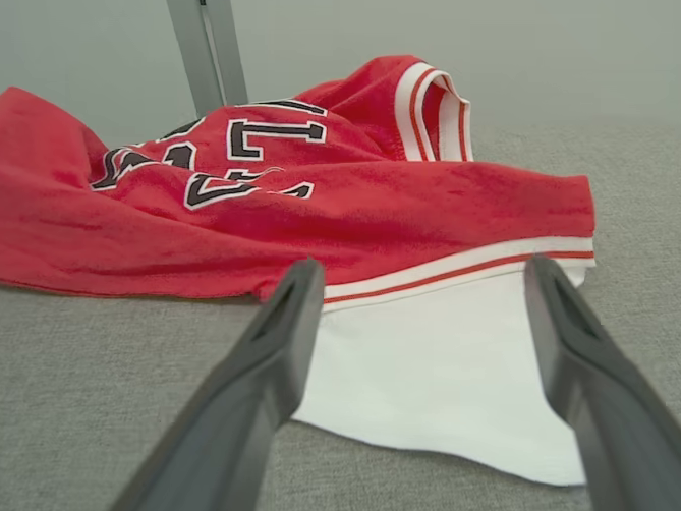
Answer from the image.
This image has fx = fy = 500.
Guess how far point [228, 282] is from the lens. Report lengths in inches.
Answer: 10 in.
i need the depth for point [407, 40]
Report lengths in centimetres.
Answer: The depth is 67 cm.
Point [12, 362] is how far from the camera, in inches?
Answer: Close to 9 in.
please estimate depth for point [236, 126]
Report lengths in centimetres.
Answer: Approximately 31 cm.
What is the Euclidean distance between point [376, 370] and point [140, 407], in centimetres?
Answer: The distance is about 10 cm.
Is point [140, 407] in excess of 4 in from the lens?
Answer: Yes.
